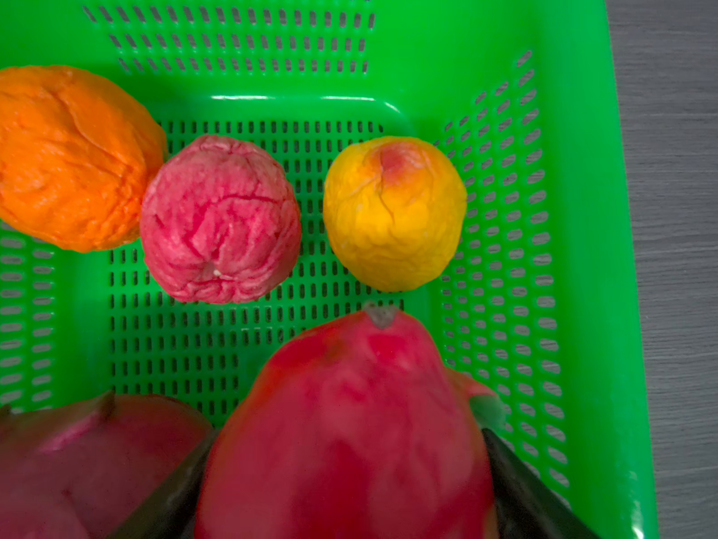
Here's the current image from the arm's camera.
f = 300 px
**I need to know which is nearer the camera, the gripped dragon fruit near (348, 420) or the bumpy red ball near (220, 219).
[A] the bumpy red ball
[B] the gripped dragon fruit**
[B] the gripped dragon fruit

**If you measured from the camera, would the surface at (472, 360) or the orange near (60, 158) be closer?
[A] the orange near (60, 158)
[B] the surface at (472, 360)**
[A] the orange near (60, 158)

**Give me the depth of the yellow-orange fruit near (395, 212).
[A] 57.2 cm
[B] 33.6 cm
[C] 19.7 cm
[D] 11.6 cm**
[D] 11.6 cm

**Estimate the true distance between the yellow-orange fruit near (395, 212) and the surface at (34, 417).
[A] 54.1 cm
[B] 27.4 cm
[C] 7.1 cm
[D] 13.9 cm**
[D] 13.9 cm

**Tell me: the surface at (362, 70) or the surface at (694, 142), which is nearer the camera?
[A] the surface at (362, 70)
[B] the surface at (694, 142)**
[A] the surface at (362, 70)

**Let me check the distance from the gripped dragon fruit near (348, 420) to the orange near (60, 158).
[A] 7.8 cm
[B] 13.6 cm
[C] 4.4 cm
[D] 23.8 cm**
[B] 13.6 cm

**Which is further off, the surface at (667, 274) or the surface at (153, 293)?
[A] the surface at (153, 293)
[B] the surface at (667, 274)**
[B] the surface at (667, 274)

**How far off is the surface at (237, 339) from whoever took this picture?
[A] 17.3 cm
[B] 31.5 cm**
[A] 17.3 cm

